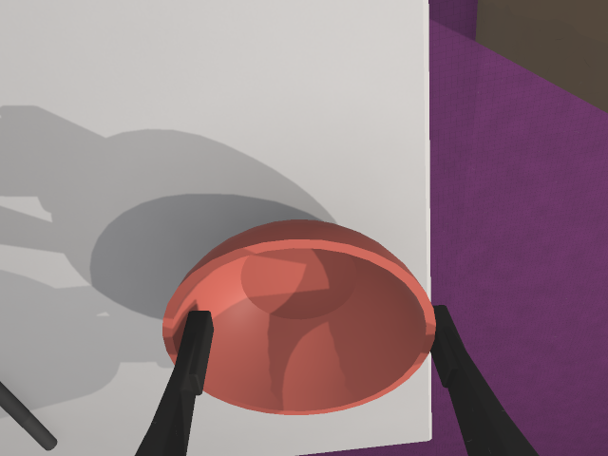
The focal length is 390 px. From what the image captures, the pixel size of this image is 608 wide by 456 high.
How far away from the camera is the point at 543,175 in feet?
3.765

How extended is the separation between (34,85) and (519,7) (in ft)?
2.778

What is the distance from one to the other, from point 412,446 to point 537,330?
40.66 inches

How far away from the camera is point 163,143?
12.1 centimetres

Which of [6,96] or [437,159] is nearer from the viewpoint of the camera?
[6,96]

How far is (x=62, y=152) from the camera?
0.401 ft

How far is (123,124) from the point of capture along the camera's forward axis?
11.7 centimetres

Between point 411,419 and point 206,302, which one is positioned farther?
point 411,419

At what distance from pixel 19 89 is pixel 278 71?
74 millimetres

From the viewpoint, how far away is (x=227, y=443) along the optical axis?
0.772 feet

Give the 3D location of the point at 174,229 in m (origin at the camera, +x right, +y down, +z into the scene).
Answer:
(-0.047, 0.001, 0.141)

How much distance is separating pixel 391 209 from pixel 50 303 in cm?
14.4

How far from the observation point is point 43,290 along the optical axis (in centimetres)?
15.7

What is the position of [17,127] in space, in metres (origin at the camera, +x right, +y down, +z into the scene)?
(-0.086, -0.030, 0.117)

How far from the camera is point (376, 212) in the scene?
13.8 centimetres

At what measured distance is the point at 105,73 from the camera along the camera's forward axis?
0.109 m

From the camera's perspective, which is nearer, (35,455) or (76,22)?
(76,22)
